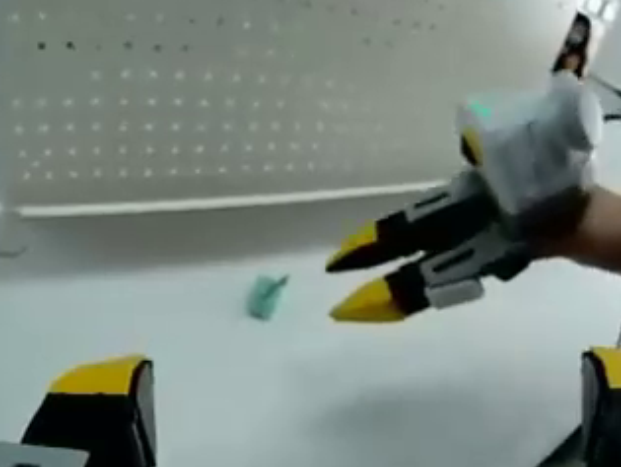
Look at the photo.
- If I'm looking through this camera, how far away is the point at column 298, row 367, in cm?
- 33.5 cm
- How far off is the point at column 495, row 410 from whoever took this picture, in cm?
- 33.0 cm
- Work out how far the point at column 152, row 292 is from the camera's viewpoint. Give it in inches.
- 13.9 in
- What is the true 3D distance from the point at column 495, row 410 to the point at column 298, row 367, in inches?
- 7.1 in
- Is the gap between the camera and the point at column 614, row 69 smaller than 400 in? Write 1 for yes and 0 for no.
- 1
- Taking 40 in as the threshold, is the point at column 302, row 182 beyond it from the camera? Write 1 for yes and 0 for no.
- 0
